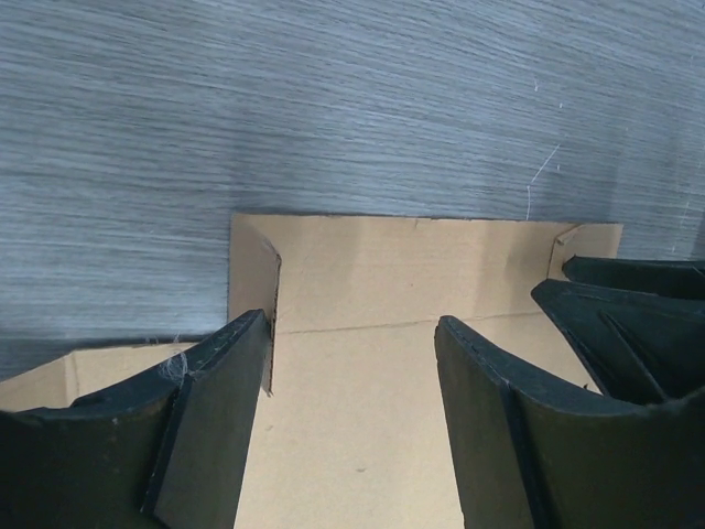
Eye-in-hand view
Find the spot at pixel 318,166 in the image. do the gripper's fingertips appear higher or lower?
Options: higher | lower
lower
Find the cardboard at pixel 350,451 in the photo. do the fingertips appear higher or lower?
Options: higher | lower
higher
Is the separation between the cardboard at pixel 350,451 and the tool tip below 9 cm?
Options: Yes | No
No
